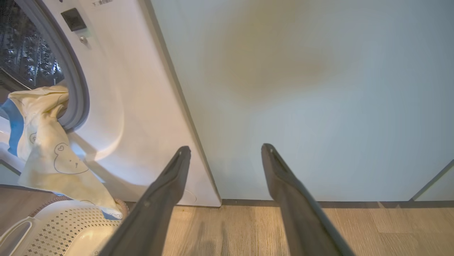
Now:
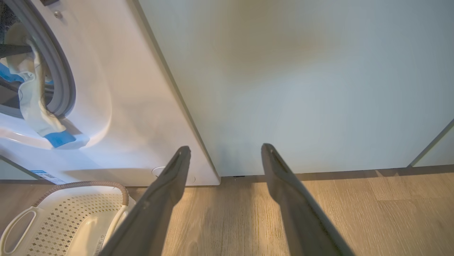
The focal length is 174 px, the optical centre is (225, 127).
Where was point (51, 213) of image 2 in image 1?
[47, 224]
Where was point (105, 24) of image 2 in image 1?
[128, 54]
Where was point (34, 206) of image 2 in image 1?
[31, 216]
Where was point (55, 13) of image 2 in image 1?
[81, 38]
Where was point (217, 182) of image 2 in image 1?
[218, 204]
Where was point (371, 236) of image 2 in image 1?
out of view
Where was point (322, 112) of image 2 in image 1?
[328, 145]
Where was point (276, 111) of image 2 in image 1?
[283, 141]
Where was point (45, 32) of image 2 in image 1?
[68, 53]
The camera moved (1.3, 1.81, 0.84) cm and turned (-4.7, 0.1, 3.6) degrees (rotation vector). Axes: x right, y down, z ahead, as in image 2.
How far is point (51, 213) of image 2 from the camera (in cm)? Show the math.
Same point in image 1: (47, 224)
Lens distortion: too large to triangulate
Depth ≈ 43.7 cm
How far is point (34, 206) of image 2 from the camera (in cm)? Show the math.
Same point in image 1: (31, 216)
Lens distortion: too large to triangulate
Depth ≈ 40.7 cm
